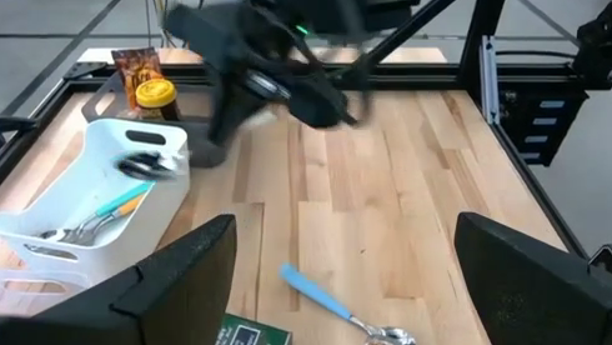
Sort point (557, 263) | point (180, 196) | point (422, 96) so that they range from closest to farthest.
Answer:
point (557, 263) < point (180, 196) < point (422, 96)

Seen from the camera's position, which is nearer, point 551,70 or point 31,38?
point 551,70

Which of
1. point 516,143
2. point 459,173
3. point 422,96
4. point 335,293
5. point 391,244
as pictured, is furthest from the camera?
point 516,143

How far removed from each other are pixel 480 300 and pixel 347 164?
49.2cm

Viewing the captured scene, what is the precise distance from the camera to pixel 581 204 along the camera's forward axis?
5.199 ft

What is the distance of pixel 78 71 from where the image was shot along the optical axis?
74.5 cm

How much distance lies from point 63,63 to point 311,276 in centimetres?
287.0

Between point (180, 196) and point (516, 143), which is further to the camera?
point (516, 143)

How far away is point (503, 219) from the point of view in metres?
0.506

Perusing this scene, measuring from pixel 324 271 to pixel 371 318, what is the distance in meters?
0.071

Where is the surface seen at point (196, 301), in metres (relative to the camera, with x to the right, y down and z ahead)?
(-0.021, 0.025, 0.080)

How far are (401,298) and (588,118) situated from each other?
212.5 cm

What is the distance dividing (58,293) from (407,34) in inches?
24.00

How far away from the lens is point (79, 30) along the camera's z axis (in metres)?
3.027

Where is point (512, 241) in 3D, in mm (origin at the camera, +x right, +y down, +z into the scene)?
(44, 15, 85)

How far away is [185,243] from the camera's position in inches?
3.40

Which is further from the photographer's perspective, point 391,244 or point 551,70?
point 551,70

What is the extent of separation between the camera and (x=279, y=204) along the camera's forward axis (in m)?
0.525

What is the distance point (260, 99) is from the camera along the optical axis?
351 millimetres

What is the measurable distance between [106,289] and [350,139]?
0.575m

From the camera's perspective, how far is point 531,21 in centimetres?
289.8

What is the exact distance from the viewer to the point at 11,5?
11.156ft

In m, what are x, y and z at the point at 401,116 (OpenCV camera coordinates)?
(0.160, -0.093, 0.672)
